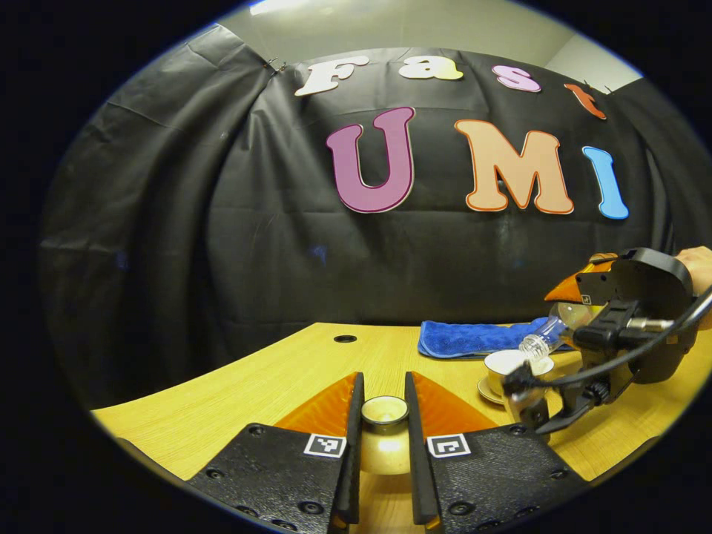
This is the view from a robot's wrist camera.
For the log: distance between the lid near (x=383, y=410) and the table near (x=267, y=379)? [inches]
around 10.4 in
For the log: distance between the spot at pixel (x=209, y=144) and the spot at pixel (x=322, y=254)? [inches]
around 21.1 in
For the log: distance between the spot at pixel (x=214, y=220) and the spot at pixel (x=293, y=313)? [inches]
around 15.0 in
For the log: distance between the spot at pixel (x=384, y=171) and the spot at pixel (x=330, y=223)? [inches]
around 8.7 in
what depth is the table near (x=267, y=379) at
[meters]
around 0.297 m
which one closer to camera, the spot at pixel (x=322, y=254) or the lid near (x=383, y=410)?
the lid near (x=383, y=410)
